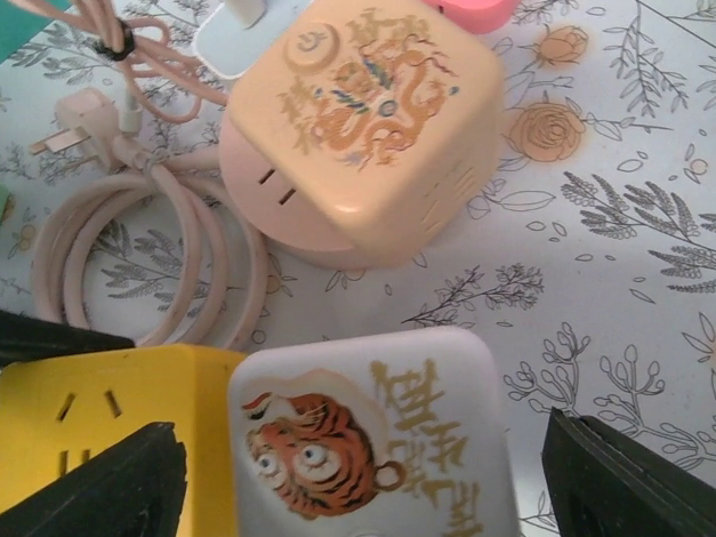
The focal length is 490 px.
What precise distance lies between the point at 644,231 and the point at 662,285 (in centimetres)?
2.1

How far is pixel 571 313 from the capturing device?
180 millimetres

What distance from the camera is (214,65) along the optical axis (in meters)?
0.15

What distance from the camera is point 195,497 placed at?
0.11 meters

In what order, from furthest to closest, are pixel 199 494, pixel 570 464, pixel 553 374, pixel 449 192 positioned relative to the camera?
pixel 553 374 > pixel 449 192 > pixel 199 494 > pixel 570 464

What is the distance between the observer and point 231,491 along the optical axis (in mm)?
117

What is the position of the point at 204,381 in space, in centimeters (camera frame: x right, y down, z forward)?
(-3.7, 2.7, 11.9)

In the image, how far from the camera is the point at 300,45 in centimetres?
12.6

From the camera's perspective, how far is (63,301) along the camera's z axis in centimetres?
23.1

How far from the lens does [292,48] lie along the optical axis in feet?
0.41

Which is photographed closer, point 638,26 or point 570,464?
point 570,464

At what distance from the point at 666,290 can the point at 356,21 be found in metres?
0.14

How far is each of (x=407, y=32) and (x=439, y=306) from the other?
0.10 m

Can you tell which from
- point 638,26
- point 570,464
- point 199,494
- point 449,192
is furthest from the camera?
point 638,26

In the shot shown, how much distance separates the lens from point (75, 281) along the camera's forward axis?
9.11 inches

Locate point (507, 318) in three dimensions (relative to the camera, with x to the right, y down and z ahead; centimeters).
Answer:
(5.7, 1.9, 18.5)

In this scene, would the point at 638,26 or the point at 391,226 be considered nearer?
the point at 391,226

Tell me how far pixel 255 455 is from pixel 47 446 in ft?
0.20

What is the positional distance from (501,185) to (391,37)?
9.3 cm

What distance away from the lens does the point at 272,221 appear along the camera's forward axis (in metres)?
0.19

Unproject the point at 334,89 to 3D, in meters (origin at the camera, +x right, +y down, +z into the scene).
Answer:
(-0.006, -0.045, 0.123)

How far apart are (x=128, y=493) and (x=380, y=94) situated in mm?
98

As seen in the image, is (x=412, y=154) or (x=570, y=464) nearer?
(x=570, y=464)
